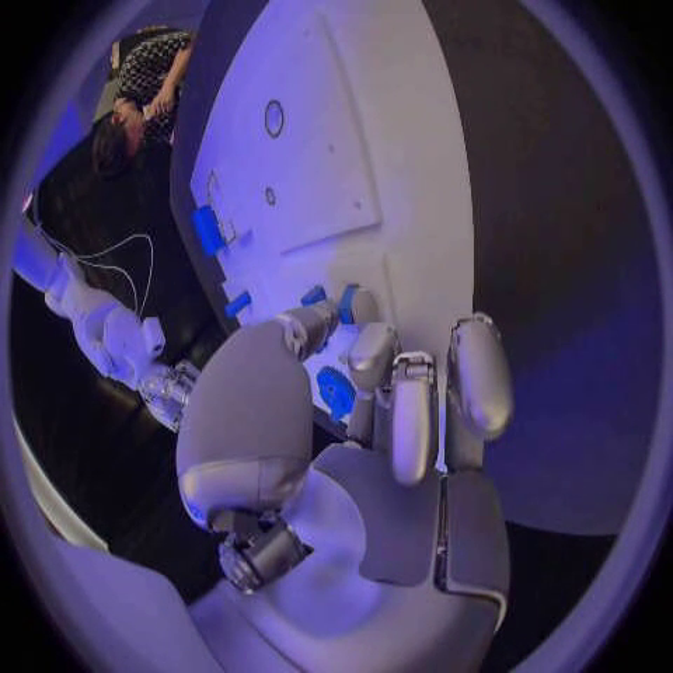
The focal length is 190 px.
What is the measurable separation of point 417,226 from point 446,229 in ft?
0.05

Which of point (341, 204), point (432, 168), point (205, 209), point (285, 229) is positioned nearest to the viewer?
point (432, 168)

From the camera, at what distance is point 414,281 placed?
4.24 inches

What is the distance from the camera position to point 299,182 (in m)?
0.11

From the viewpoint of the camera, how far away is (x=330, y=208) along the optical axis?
0.11 m

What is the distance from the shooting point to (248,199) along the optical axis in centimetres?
15.5

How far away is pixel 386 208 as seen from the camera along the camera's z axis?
0.10 meters

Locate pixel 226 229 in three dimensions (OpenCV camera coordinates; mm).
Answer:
(-132, -100, 185)

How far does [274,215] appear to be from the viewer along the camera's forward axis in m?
0.14

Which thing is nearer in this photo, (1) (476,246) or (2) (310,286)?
(1) (476,246)

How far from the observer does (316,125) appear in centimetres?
8.5

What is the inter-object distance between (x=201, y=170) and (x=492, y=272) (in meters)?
0.34

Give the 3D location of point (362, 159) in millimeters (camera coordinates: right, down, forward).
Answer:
(12, -75, 84)

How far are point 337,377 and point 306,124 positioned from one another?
192mm

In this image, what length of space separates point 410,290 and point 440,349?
0.128ft

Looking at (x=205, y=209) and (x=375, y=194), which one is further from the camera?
(x=205, y=209)

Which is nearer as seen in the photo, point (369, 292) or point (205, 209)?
point (369, 292)

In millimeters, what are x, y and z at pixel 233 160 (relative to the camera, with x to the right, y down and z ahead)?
(-104, -138, 138)

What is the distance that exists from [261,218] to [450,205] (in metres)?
0.16

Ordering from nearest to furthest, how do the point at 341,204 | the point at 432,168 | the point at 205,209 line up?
1. the point at 432,168
2. the point at 341,204
3. the point at 205,209

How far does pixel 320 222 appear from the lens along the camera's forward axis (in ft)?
0.39

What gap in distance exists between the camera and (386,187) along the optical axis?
0.293 ft

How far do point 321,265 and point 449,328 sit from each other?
99mm
